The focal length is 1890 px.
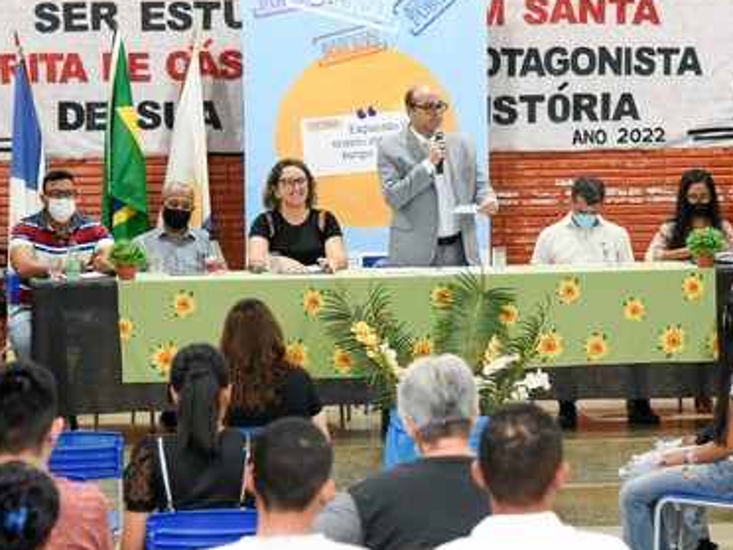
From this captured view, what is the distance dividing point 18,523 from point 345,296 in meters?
4.52

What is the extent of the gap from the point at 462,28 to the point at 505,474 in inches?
273

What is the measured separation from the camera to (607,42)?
11.1 metres

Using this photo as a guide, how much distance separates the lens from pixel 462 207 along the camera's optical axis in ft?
28.7

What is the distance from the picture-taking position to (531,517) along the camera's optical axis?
368 cm

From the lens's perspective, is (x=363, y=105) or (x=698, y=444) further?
(x=363, y=105)

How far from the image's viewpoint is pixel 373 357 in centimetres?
791

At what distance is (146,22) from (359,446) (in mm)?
3552

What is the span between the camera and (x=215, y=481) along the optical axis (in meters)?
5.19

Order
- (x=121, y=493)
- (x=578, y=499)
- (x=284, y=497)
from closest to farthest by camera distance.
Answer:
(x=284, y=497) < (x=121, y=493) < (x=578, y=499)

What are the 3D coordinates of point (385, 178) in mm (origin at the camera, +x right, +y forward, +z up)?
(88, 8890, 453)

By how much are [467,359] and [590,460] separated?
0.89 m

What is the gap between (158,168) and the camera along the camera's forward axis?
1095 centimetres

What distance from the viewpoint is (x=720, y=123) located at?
11216 millimetres

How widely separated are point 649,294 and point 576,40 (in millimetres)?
3172

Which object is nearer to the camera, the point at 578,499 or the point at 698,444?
the point at 698,444

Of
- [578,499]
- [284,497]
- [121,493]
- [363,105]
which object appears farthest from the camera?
[363,105]

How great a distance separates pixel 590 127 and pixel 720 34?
3.14 ft

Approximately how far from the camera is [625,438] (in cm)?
854

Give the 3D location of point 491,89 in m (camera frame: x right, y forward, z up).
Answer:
(0.73, 11.09, 1.09)

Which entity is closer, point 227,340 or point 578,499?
point 227,340

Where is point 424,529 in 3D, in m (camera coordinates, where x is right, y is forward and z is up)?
(0.13, 4.26, -0.57)

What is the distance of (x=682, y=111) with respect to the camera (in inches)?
441
